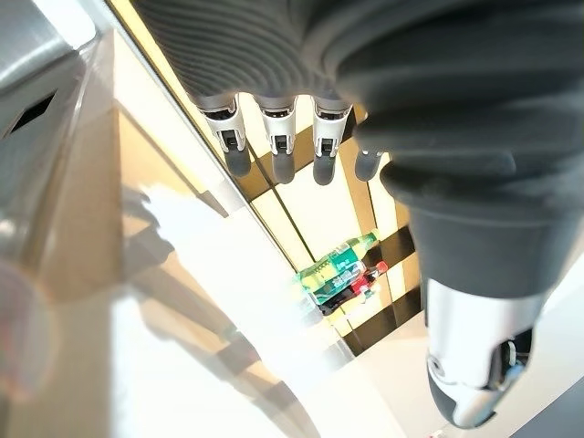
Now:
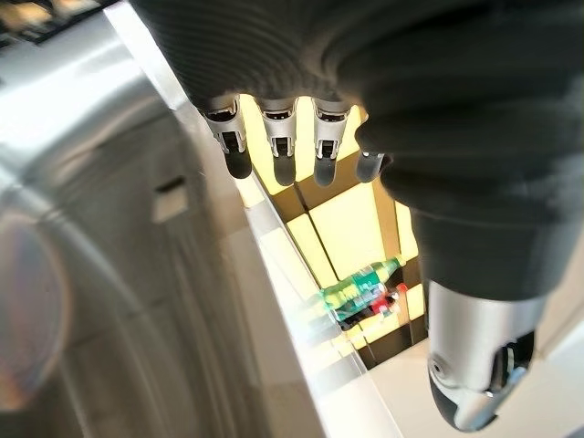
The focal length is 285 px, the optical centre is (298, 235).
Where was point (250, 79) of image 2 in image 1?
on the gripper
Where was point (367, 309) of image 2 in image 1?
[347, 290]
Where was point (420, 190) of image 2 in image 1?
on the gripper
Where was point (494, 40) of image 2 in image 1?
on the gripper
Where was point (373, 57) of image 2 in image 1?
on the gripper
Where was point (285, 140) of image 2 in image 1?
on the gripper
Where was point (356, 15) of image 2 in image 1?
on the gripper
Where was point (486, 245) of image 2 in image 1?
on the gripper
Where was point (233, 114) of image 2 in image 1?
on the gripper
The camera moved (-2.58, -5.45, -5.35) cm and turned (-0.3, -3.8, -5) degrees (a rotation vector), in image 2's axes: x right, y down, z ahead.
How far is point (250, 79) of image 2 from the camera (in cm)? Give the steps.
Match in image 1: it moves with the camera, so can't triangulate
Estimated depth ≈ 8.2 cm
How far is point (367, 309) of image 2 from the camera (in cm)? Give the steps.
Match in image 1: (347, 290)
Lens distortion: small
Without the rotation = (347, 290) rotated by (0.3, 3.8, 5) degrees = (362, 294)
Disparity in y = 294 − 309 = -15 px
Pixels from centre = 294 − 235 = 59 px
Depth = (focal length × move down − pixels from centre × move ahead) / disparity = (285 × (-5.45) − 59 × (-5.35)) / (-15) = (-1553.25 − (-315.65)) / (-15) = -1237.6 / (-15) = 82.5 cm
